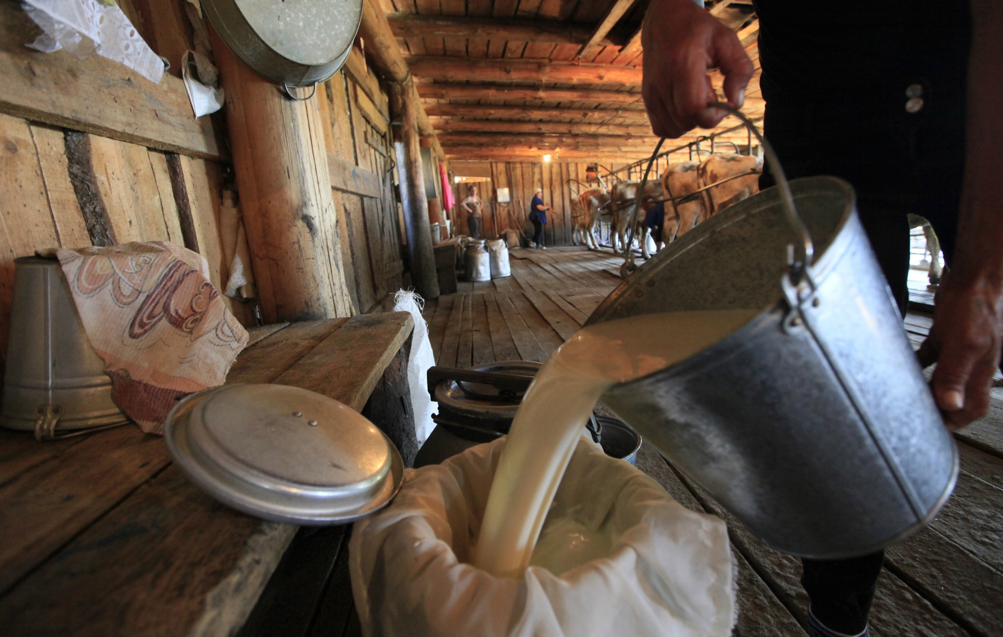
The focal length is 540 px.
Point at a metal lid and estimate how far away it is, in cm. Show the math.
Position in the image: (284, 453)
Edges: (165, 424), (400, 480)
Size in pixels = sqrt((400 - 165)^2 + (480 - 424)^2) = 242 px
Real size ≈ 22.9 cm
Distance from the camera = focal length * real size / size in pixels = 540 * 22.9 / 242 = 51.1 cm
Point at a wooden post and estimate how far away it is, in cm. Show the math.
Position in the image: (284, 197)
Edges: (214, 30), (316, 317)
Size in pixels = sqrt((316 - 214)^2 + (317 - 30)^2) = 305 px
Real size ≈ 65.5 cm
Distance from the camera = focal length * real size / size in pixels = 540 * 65.5 / 305 = 116.0 cm
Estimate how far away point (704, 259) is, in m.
0.607
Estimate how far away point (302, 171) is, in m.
1.155
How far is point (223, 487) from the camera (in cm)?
45.9
